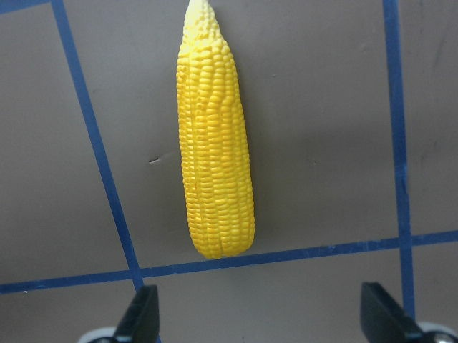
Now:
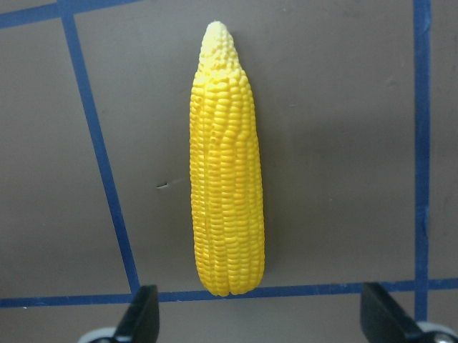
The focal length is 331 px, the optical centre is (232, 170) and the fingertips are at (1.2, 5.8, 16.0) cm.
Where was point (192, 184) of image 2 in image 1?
[182, 152]
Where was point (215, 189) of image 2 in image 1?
[204, 152]
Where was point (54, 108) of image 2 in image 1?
[47, 92]
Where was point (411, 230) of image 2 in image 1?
[392, 189]
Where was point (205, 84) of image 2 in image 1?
[190, 53]
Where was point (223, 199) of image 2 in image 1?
[212, 162]
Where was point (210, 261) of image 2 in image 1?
[203, 224]
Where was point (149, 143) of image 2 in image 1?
[140, 119]
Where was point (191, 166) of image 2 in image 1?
[180, 135]
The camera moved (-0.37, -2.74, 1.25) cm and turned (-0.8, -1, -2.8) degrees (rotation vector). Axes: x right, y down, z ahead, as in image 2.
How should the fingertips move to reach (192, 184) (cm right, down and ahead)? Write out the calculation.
In image 1: (182, 152)
Lens distortion: small
Corrected for the turn = (182, 152) rotated by (0.8, 1, 2.8) degrees = (189, 145)
Disparity in y = 145 - 184 = -39 px
Pixels from centre = 145 - 170 = -25 px
Depth = (focal length * move down - pixels from centre * move ahead) / disparity = (331 * (-2.74) - (-25) * 1.25) / (-39) = (-906.94 - (-31.25)) / (-39) = -875.69 / (-39) = 22.5 cm
Right of the camera = (x - centre x) * depth / focal length = (192 - 232) * 22.5 / 331 = -2.7 cm
Down from the camera = (y - centre y) * depth / focal length = (184 - 170) * 22.5 / 331 = 1.0 cm
From the fingertips = (right, down, depth) - fingertips = (-2.7, 1.0, 22.5) - (1.2, 5.8, 16.0) = (-3.9, -4.8, 6.5) cm
If I closed now, would that point be between the fingertips? no
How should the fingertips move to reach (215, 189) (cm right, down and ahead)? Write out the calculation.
In image 1: (204, 152)
Lens distortion: small
Corrected for the turn = (204, 152) rotated by (0.8, 1, 2.8) degrees = (211, 146)
Disparity in y = 146 - 189 = -43 px
Pixels from centre = 146 - 170 = -24 px
Depth = (focal length * move down - pixels from centre * move ahead) / disparity = (331 * (-2.74) - (-24) * 1.25) / (-43) = (-906.94 - (-30)) / (-43) = -876.94 / (-43) = 20.4 cm
Right of the camera = (x - centre x) * depth / focal length = (215 - 232) * 20.4 / 331 = -1.0 cm
Down from the camera = (y - centre y) * depth / focal length = (189 - 170) * 20.4 / 331 = 1.2 cm
From the fingertips = (right, down, depth) - fingertips = (-1.0, 1.2, 20.4) - (1.2, 5.8, 16.0) = (-2.2, -4.6, 4.4) cm
If I closed now, would that point be between the fingertips? no
